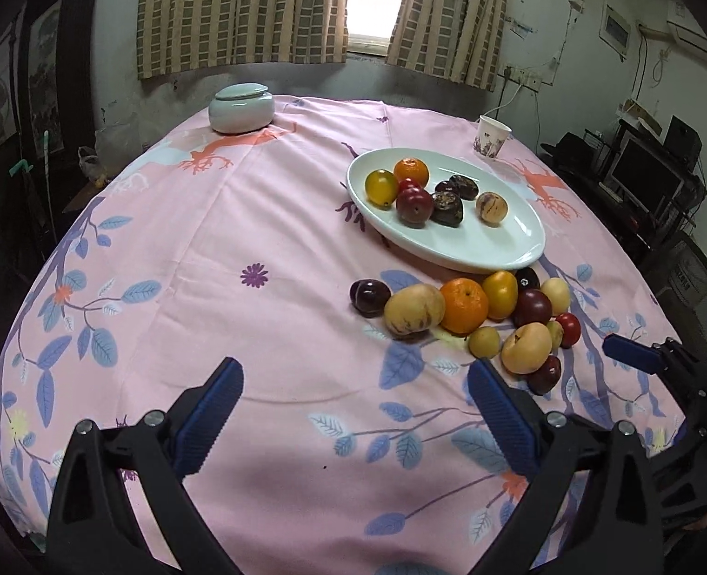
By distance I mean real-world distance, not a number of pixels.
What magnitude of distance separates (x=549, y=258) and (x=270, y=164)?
0.407 m

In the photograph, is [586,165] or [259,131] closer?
[259,131]

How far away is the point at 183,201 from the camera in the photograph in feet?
0.970

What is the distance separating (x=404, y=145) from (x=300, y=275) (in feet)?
1.249

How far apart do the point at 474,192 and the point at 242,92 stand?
1.466 ft

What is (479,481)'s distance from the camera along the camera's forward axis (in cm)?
14.1

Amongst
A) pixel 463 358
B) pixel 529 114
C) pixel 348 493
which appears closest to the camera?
pixel 348 493

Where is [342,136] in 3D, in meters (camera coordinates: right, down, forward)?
(-0.021, -0.281, 0.481)

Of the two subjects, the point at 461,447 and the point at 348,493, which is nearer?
the point at 348,493

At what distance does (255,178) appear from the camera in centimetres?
34.5

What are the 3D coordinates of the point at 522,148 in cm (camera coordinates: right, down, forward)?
(45.1, -36.6, 59.8)

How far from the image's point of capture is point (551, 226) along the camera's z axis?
36.1cm

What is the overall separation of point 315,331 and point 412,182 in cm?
21.1

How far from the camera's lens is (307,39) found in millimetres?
744

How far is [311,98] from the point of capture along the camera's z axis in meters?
0.628

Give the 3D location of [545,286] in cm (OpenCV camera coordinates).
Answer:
(19.5, 0.1, 24.4)

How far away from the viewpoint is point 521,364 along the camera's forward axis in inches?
7.03

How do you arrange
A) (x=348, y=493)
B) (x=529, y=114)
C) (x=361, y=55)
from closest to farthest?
(x=348, y=493) → (x=361, y=55) → (x=529, y=114)

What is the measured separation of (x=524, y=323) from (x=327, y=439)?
0.615 feet

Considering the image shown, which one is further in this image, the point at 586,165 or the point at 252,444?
the point at 586,165

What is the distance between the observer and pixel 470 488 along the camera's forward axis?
5.45 inches

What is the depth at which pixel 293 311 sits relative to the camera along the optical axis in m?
0.220

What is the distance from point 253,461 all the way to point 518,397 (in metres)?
0.147
